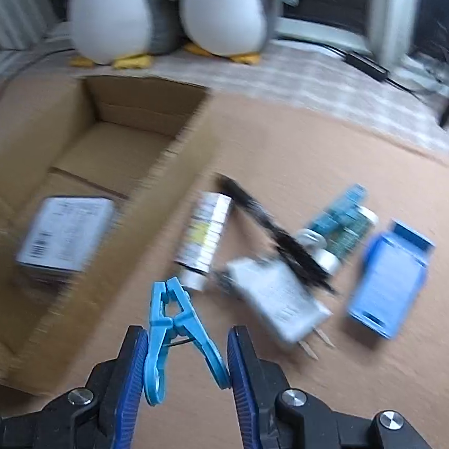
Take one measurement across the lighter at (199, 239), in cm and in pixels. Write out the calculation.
True size: about 2.6 cm
Edge pixels: (184, 233), (217, 246)
Size in the image = sqrt((217 - 184)^2 + (246 - 233)^2) = 35 px
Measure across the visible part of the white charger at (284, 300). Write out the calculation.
True size: about 3.4 cm
Edge pixels: (262, 321), (302, 284)
Size in the image = sqrt((302 - 262)^2 + (321 - 284)^2) = 54 px
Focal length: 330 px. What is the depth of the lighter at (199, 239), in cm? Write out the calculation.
Distance from the camera = focal length * true size / size in the image = 330 * 2.6 / 35 = 24.5 cm
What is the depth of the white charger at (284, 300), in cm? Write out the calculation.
Distance from the camera = focal length * true size / size in the image = 330 * 3.4 / 54 = 20.8 cm
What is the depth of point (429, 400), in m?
0.157
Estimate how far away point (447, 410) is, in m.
0.149
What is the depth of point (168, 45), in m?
0.402
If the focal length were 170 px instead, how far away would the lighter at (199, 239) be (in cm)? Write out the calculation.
Distance from the camera = focal length * true size / size in the image = 170 * 2.6 / 35 = 12.6 cm
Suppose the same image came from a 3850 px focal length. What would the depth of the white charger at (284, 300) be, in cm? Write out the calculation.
Distance from the camera = focal length * true size / size in the image = 3850 * 3.4 / 54 = 242.4 cm
